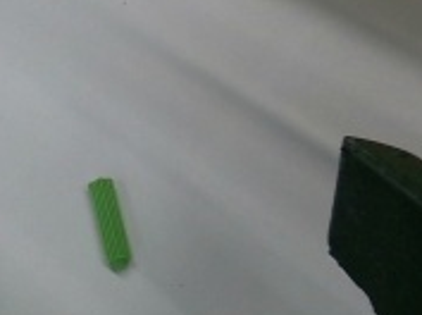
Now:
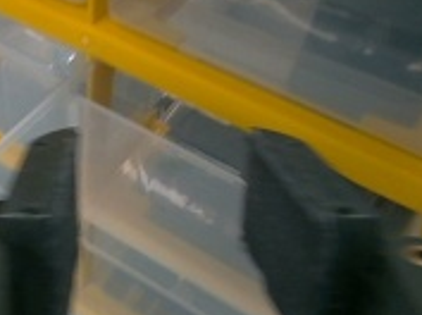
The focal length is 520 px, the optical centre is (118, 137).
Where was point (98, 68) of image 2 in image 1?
out of view
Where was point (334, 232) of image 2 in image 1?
on the gripper
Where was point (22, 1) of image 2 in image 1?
out of view
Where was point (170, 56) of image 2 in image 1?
out of view
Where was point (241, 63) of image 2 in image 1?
out of view
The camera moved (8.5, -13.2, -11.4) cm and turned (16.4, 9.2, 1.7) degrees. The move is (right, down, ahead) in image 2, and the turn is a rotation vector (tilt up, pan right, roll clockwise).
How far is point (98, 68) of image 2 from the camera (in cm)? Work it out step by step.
Match in image 1: out of view, so can't triangulate
Depth by eye ≈ 18.8 cm
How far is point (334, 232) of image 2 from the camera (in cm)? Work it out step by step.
Match in image 1: it moves with the camera, so can't triangulate
Depth by eye ≈ 7.5 cm
